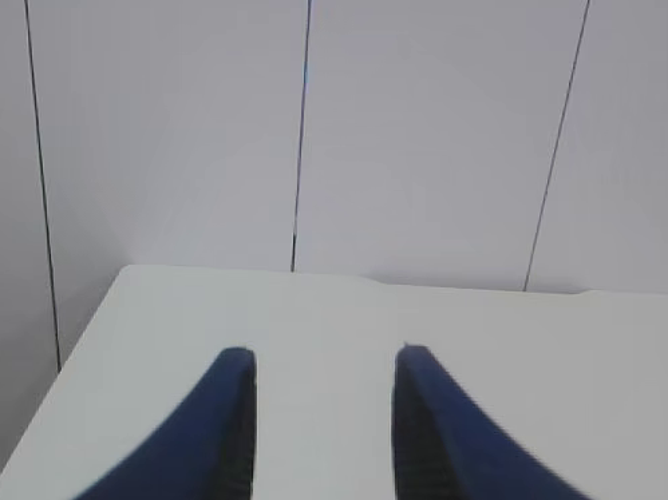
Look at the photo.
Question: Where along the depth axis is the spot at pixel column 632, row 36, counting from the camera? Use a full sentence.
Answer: From the viewpoint of this photo, the spot at pixel column 632, row 36 is 0.962 m away.

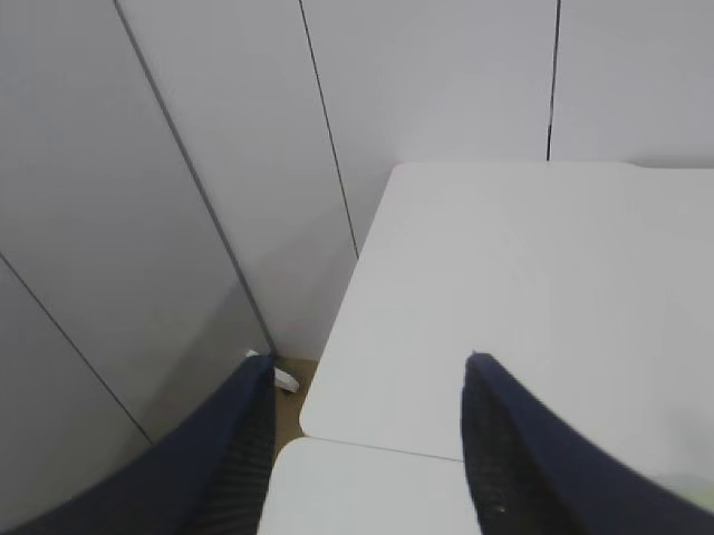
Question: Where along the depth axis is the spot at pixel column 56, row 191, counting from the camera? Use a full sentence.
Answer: From the viewpoint of this photo, the spot at pixel column 56, row 191 is 0.973 m away.

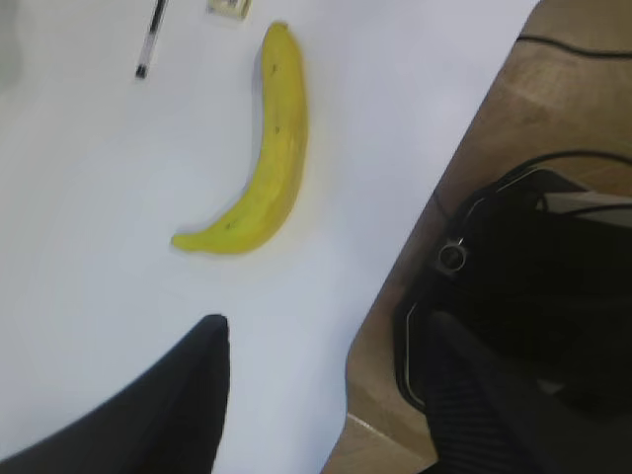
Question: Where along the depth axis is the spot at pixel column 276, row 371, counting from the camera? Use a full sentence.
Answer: From the viewpoint of this photo, the spot at pixel column 276, row 371 is 0.385 m away.

